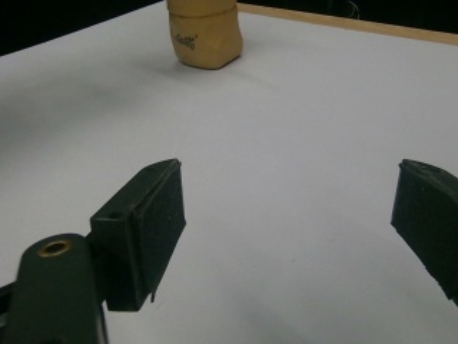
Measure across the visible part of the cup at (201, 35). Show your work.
Real span: about 7.9 cm
Edges: (171, 35), (241, 35)
Span in the image = 241 - 171 = 70 px
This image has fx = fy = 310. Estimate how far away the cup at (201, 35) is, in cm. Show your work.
Depth = focal length * real span / span in the image = 310 * 7.9 / 70 = 35.0 cm
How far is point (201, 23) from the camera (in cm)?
32.3
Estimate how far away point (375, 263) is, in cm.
16.1
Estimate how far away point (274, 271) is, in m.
0.163
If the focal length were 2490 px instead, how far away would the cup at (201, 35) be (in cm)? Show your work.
Depth = focal length * real span / span in the image = 2490 * 7.9 / 70 = 281.0 cm
